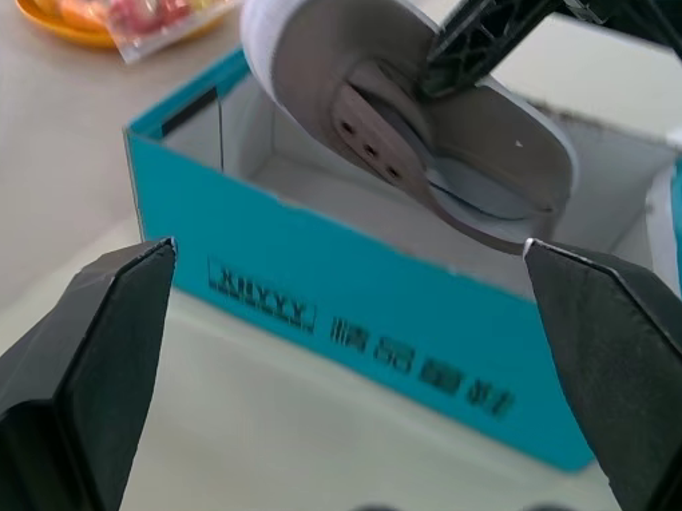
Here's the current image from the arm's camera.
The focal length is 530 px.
The spot at pixel (201,329) or the spot at pixel (629,480), which one's closer?
A) the spot at pixel (201,329)
B) the spot at pixel (629,480)
Answer:
B
Check whether the spot at pixel (211,315) lies at a greater depth than the spot at pixel (411,62).
A) Yes
B) No
Answer:
A
how far apart the spot at pixel (629,480) and the spot at pixel (48,459)
A) 127 millimetres
B) 75 millimetres
Answer:
B
